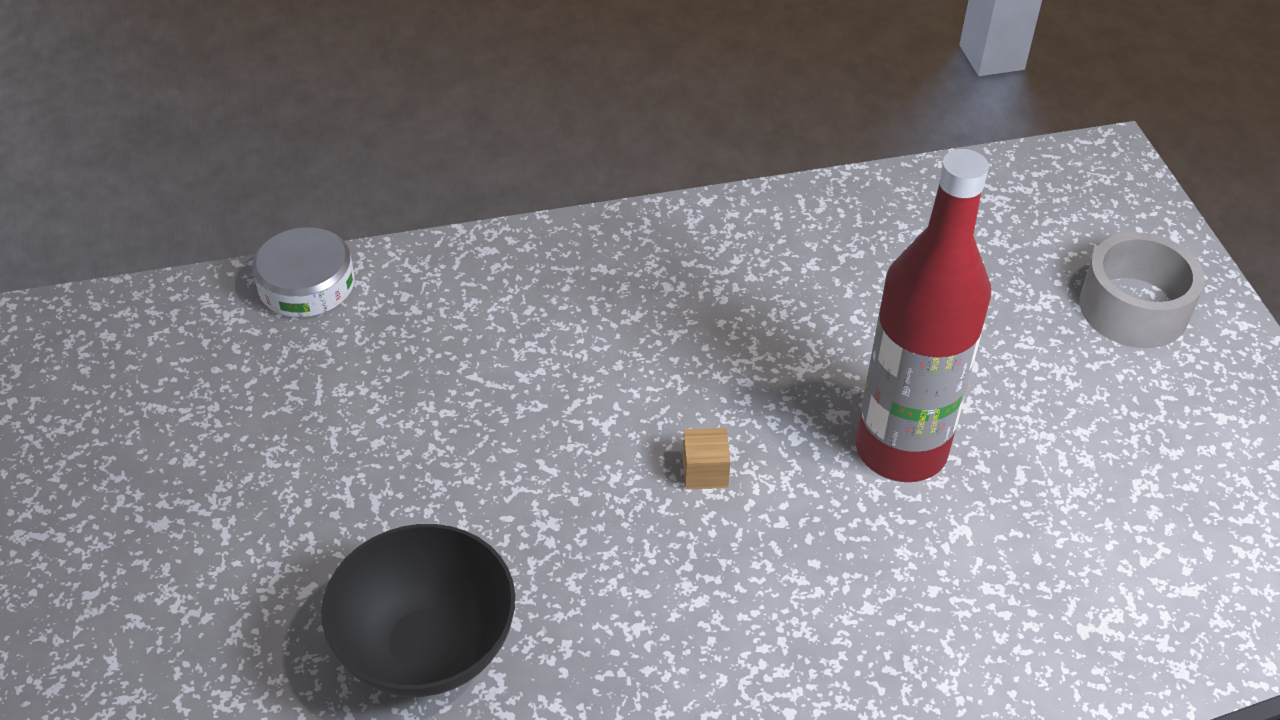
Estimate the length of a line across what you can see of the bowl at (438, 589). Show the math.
True size ≈ 13.2 cm
Opposite edges: (353, 675), (486, 542)
Apparent size = √((486 - 353)² + (675 - 542)²) = 188 px
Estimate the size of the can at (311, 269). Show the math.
True size ≈ 8.2 cm
Opposite edges: (256, 281), (351, 262)
Apparent size = √((351 - 256)² + (281 - 262)²) = 97 px
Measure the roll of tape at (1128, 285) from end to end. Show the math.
True size ≈ 9.2 cm
Opposite edges: (1087, 272), (1194, 308)
Apparent size = √((1194 - 1087)² + (308 - 272)²) = 113 px
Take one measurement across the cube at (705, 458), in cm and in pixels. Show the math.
True size ≈ 4.7 cm
Opposite edges: (705, 429), (707, 488)
Apparent size = √((707 - 705)² + (488 - 429)²) = 59 px
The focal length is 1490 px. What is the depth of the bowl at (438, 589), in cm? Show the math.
Distance = focal length × true size / apparent size = 1490 × 13.2 / 188 = 104.6 cm
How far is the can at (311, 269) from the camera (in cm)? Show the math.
Distance = focal length × true size / apparent size = 1490 × 8.2 / 97 = 126.0 cm
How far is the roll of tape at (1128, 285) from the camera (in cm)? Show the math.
Distance = focal length × true size / apparent size = 1490 × 9.2 / 113 = 121.3 cm
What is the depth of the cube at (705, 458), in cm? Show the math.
Distance = focal length × true size / apparent size = 1490 × 4.7 / 59 = 118.7 cm
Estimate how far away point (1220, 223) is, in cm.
251.5
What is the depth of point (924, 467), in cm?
118.0
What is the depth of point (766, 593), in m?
1.12
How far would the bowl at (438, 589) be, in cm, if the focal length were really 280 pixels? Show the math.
Distance = focal length × true size / apparent size = 280 × 13.2 / 188 = 19.7 cm
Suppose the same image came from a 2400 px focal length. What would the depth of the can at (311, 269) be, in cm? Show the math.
Distance = focal length × true size / apparent size = 2400 × 8.2 / 97 = 202.9 cm
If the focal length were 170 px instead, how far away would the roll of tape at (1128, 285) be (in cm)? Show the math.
Distance = focal length × true size / apparent size = 170 × 9.2 / 113 = 13.8 cm
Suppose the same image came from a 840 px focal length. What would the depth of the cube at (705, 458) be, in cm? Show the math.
Distance = focal length × true size / apparent size = 840 × 4.7 / 59 = 66.9 cm
